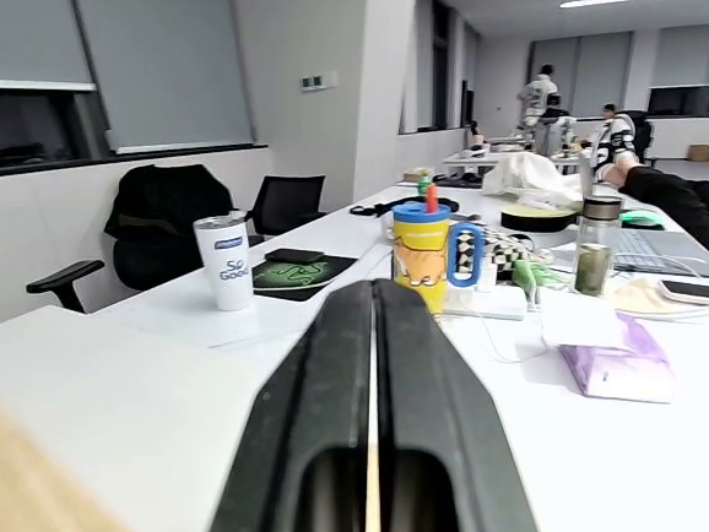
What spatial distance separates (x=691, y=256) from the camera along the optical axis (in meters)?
0.834

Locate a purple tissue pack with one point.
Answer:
(613, 357)

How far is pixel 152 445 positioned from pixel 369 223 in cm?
102.3

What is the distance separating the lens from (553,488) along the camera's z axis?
1.093ft

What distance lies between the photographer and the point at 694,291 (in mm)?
668

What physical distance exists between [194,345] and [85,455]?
0.220 meters

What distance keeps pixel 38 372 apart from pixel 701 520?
800mm

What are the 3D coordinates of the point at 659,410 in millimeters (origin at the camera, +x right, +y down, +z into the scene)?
(353, 167, 418)

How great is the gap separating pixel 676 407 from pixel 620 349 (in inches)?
3.59

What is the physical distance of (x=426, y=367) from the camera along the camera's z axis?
6.4cm

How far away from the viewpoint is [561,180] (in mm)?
1419

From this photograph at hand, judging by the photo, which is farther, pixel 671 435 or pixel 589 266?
pixel 589 266

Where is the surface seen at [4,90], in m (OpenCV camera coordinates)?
(-1.418, -0.712, 1.546)

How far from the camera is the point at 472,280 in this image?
560 millimetres

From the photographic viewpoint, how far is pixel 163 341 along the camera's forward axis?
62.0 centimetres

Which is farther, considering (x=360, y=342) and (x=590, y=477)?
(x=590, y=477)

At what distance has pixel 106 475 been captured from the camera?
0.376m
